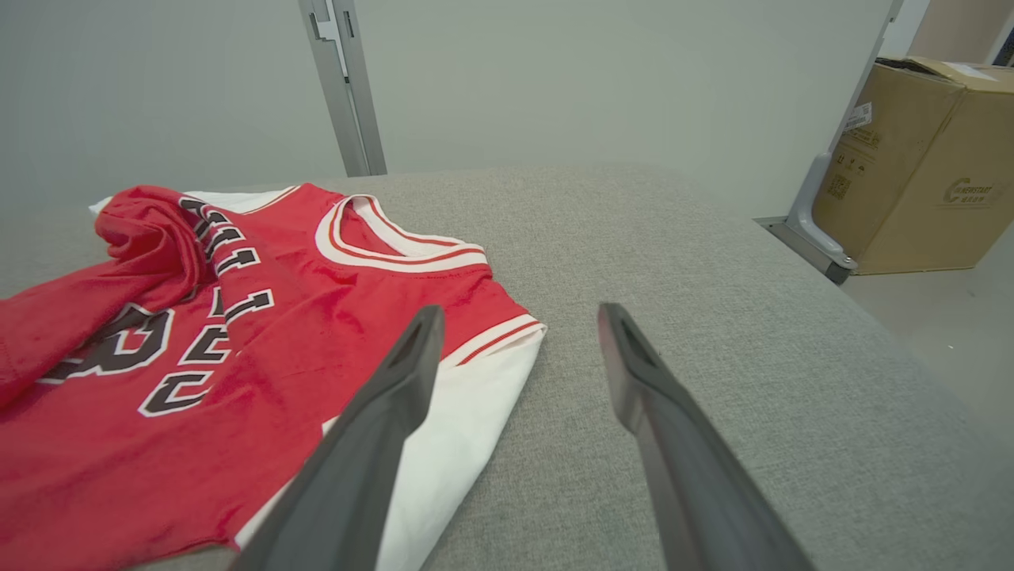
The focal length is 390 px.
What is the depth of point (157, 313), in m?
0.21
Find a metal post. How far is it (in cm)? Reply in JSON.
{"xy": [341, 88], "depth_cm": 58.9}
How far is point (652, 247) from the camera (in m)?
0.30
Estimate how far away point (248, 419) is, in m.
0.17
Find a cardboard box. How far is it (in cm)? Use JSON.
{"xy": [918, 167], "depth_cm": 75.2}
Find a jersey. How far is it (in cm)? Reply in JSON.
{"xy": [239, 334], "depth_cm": 19.1}
